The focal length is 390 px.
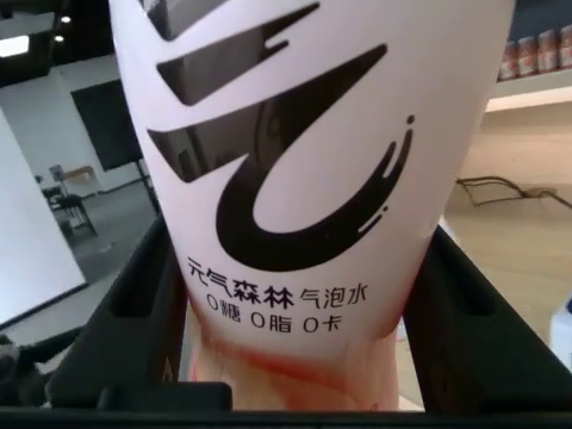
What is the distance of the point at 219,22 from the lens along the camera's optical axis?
52mm

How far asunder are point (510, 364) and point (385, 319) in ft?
0.082

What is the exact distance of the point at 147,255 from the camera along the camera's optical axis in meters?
0.091

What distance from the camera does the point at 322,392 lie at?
0.091m

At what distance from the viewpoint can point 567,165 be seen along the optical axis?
0.637 meters

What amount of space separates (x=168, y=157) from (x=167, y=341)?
38mm

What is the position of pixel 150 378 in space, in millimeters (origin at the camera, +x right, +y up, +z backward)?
(-24, -29, -67)

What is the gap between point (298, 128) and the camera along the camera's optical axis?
0.057 metres

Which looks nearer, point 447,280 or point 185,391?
point 185,391

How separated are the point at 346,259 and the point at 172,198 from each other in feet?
0.111

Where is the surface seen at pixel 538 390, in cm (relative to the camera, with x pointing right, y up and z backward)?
(4.2, -2.9, -6.6)

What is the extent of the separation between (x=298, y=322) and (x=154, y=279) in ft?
0.114

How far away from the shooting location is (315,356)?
3.35 inches

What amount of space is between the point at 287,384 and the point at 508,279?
456mm

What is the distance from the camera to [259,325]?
0.080 metres

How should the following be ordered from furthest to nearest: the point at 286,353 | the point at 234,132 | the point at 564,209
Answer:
1. the point at 564,209
2. the point at 286,353
3. the point at 234,132

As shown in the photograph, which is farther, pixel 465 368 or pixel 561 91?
pixel 561 91

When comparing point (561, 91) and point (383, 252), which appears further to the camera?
point (561, 91)

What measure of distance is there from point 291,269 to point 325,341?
0.85 inches

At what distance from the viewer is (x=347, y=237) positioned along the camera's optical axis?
0.224 feet

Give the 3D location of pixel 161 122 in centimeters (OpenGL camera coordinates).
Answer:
(-2.0, 1.5, -6.1)

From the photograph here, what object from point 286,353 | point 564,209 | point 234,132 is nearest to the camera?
point 234,132

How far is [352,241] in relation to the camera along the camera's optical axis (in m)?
0.069
